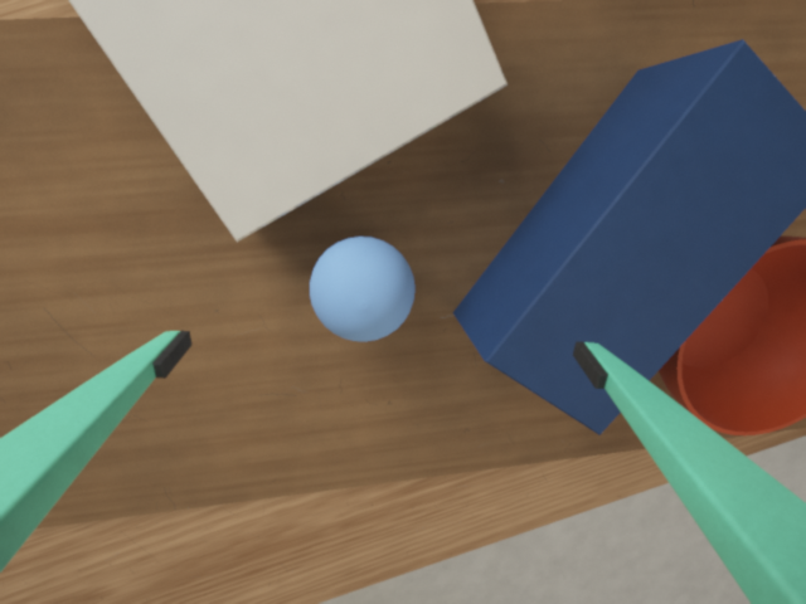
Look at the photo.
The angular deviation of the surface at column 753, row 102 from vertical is 90 degrees.
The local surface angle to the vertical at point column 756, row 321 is 89 degrees.
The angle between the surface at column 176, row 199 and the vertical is 90 degrees.
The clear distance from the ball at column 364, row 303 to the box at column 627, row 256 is 0.026 m.
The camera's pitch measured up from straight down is 19 degrees.
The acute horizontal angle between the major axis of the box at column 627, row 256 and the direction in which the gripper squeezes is 57 degrees.
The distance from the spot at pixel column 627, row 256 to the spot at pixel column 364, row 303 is 0.094 m.
